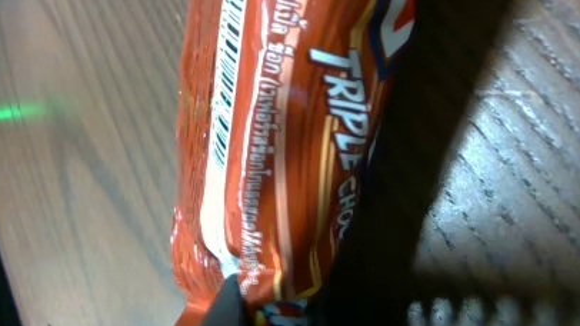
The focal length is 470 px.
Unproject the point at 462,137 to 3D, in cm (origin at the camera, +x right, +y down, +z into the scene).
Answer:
(2.7, -0.4, 7.2)

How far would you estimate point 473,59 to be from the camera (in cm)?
6.9

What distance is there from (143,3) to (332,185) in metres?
0.09

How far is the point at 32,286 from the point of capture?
25.8 centimetres

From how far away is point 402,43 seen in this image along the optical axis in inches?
2.62

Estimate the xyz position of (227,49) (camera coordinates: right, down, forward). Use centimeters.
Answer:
(-1.0, -1.8, 7.3)

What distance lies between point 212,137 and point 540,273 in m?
0.06

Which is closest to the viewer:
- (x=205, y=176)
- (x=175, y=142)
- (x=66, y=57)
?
(x=205, y=176)

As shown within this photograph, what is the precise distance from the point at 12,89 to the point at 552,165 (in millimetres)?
251

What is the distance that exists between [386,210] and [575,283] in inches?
1.20

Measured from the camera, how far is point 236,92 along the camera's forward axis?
0.07m

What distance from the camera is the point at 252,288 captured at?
0.08 m

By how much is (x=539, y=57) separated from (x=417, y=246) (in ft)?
0.12

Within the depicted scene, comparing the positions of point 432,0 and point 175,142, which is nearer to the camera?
point 432,0

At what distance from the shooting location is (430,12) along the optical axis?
72 millimetres

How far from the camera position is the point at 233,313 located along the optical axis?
7.2 centimetres

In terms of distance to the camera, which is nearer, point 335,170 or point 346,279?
point 335,170

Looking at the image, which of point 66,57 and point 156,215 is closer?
point 156,215

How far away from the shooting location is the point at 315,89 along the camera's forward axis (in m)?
0.07

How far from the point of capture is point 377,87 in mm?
68

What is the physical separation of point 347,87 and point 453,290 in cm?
3.9

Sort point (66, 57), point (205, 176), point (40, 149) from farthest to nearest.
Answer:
point (40, 149) > point (66, 57) > point (205, 176)

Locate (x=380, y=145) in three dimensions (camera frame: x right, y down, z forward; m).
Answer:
(0.016, -0.003, 0.083)
